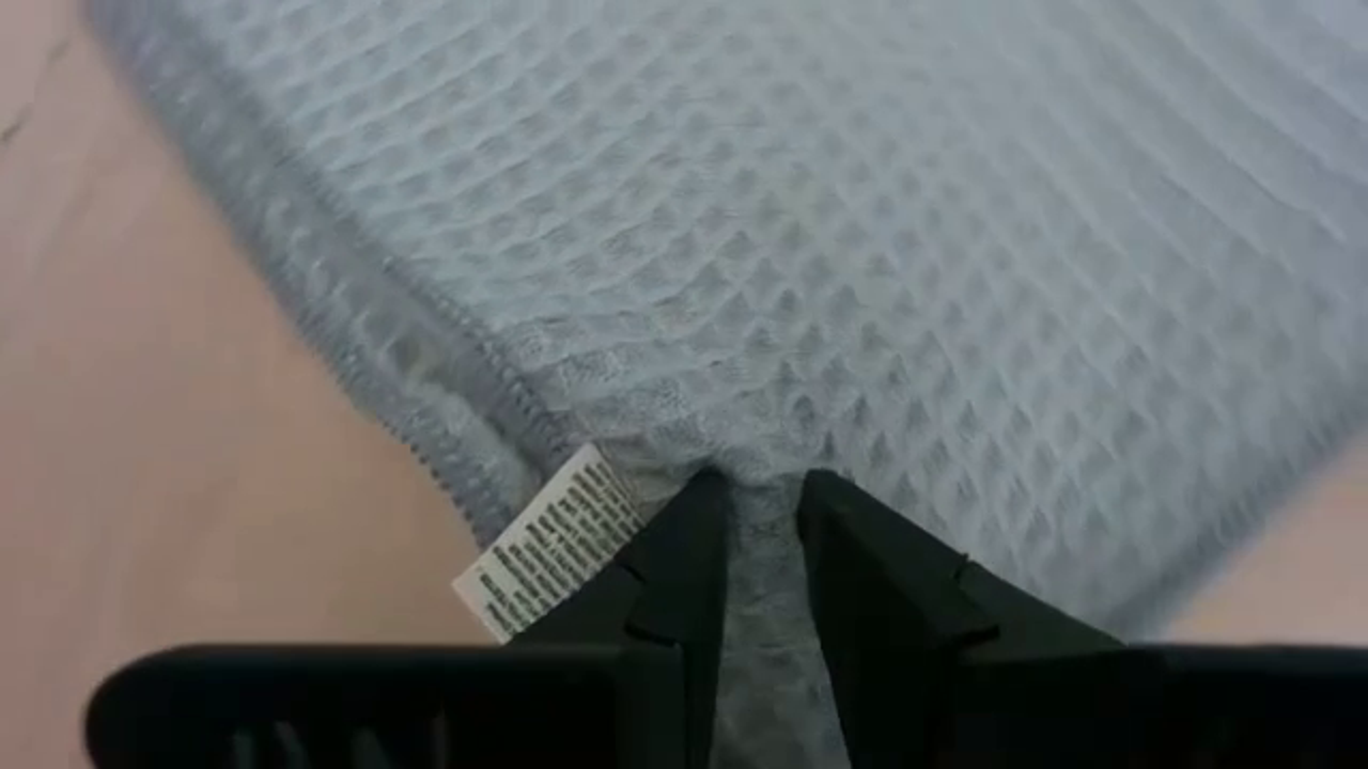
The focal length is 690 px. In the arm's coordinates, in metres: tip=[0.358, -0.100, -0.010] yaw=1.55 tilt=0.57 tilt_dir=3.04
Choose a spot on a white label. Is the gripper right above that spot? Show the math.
White label: pixel (546, 545)
Spot straight below the gripper: (744, 516)
Offset right in the image ≈ -0.034 m
Offset up in the image ≈ -0.005 m
Image right, in the arm's axes = (cos(yaw), sin(yaw)) = (cos(1.55), sin(1.55)) = (0.021, 1.000)
Image up, in the arm's axes = (-sin(yaw), cos(yaw)) = (-1.000, 0.021)
Move = offset right * image right + offset up * image up = -0.034 * (0.021, 1.000) + (-0.005) * (-1.000, 0.021) = (0.004, -0.034) m
Goal = tip + move = (0.358, -0.100) + (0.004, -0.034) = (0.362, -0.134) m
Length of the move = sqrt(0.004^2 + (-0.034)^2) = 0.034 m
Lined up (within 0.02 m)? 0.034 >= 0.02, so no
